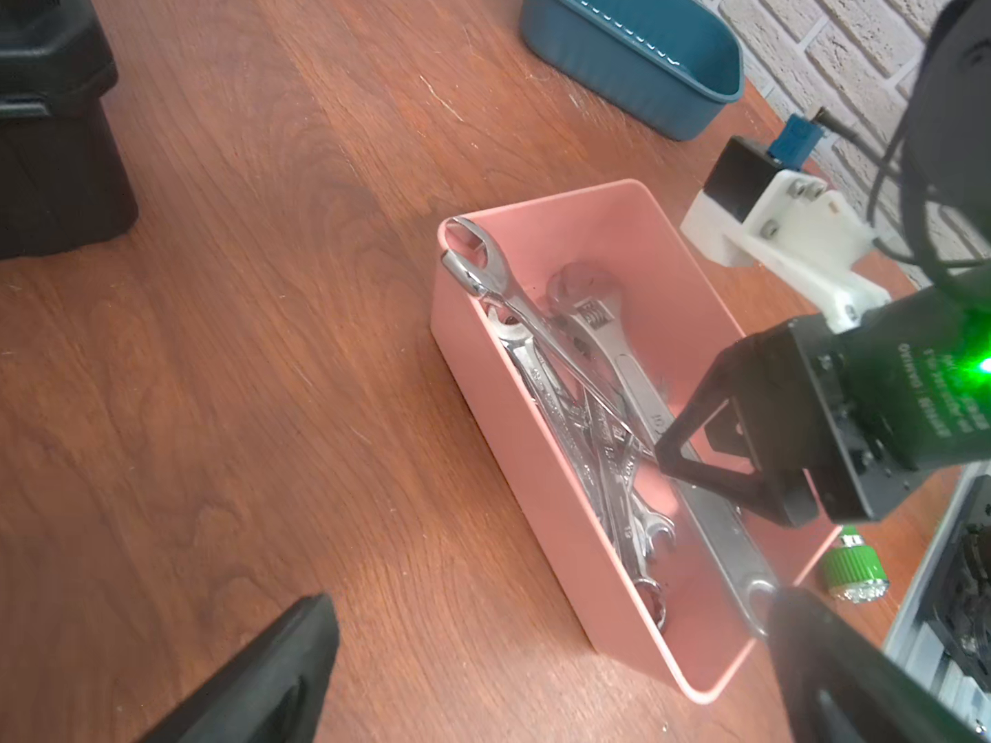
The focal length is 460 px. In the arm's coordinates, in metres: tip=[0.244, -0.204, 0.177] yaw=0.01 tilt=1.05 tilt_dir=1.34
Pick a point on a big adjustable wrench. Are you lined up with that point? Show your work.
Big adjustable wrench: at (621, 353)
Going straight down, the gripper lands at: (429, 614)
Offset right in the image ≈ 0.100 m
Offset up in the image ≈ 0.141 m
Image right, in the arm's axes = (cos(yaw), sin(yaw)) = (cos(0.01), sin(0.01)) = (1.000, 0.010)
Image up, in the arm's axes = (-sin(yaw), cos(yaw)) = (-0.010, 1.000)
Move = offset right × image right + offset up × image up = 0.100 × (1.000, 0.010) + 0.141 × (-0.010, 1.000) = (0.099, 0.142) m
Target = tip + move = (0.244, -0.204) + (0.099, 0.142) = (0.343, -0.062) m
Distance to move = √(0.099² + 0.142²) = 0.173 m
Lined up (within 0.02 m)? 0.173 ≥ 0.02, so no
